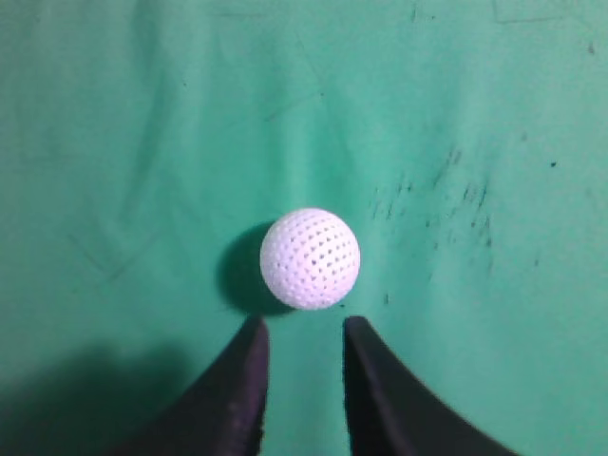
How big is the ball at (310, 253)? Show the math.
True size ≈ 4.0 cm
Edges: (310, 208), (310, 309)
Size in pixels = 309 - 208 = 101 px
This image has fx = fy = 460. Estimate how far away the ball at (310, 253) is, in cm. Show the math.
Depth = focal length · true size / size in pixels = 460 · 4.0 / 101 = 18.2 cm
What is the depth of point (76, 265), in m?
0.216
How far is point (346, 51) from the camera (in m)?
0.215
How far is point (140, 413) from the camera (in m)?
0.211
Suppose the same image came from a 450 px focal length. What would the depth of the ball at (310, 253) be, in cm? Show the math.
Depth = focal length · true size / size in pixels = 450 · 4.0 / 101 = 17.8 cm
